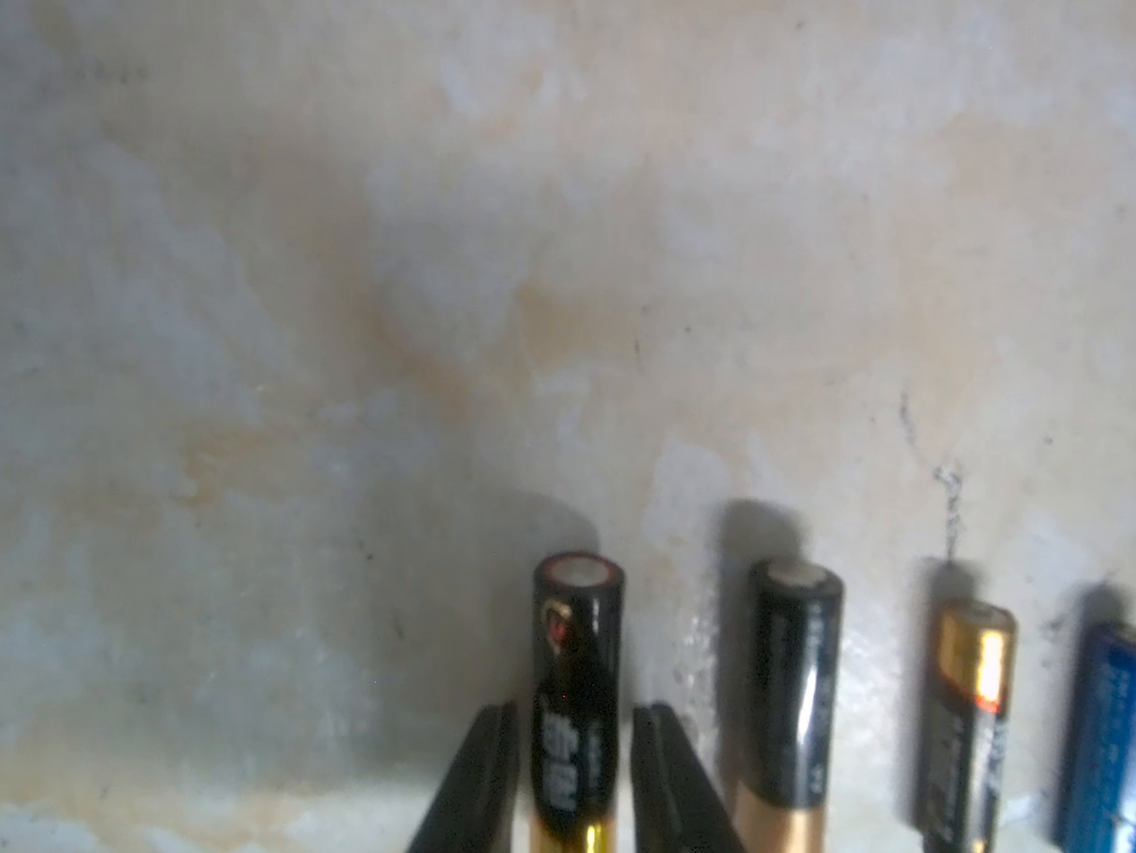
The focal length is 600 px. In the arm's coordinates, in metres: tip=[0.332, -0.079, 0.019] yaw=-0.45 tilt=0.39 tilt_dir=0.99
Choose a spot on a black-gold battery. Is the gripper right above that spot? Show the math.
Black-gold battery: pixel (579, 627)
Going straight down, the gripper lands at: (594, 732)
Error right in the image ~ -0.003 m
Error up in the image ~ 0.020 m
Image right, in the arm's axes = (cos(yaw), sin(yaw)) = (cos(-0.45), sin(-0.45)) = (0.900, -0.435)
Image up, in the arm's axes = (-sin(yaw), cos(yaw)) = (0.435, 0.900)
Move = error right * image right + error up * image up = -0.003 * (0.900, -0.435) + 0.020 * (0.435, 0.900) = (0.006, 0.019) m
New position = tip + move = (0.332, -0.079) + (0.006, 0.019) = (0.338, -0.060) m
Distance to move = sqrt(0.006**2 + 0.019**2) = 0.01992 m
Lined up (within 0.02 m)? 0.01992 < 0.02, so yes
